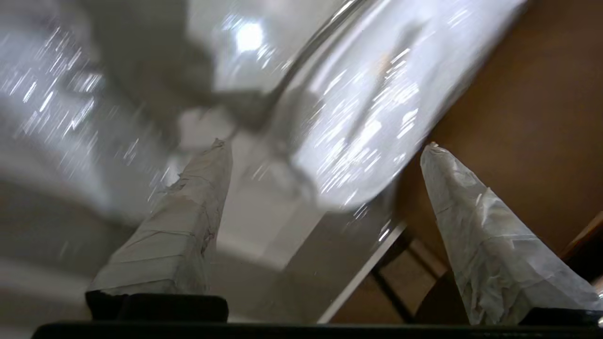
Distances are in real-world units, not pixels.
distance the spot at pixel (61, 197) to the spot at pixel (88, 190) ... 3 centimetres
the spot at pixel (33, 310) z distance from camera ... 37 centimetres
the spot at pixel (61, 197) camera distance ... 37 centimetres
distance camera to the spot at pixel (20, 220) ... 36 centimetres
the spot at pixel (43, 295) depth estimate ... 38 centimetres
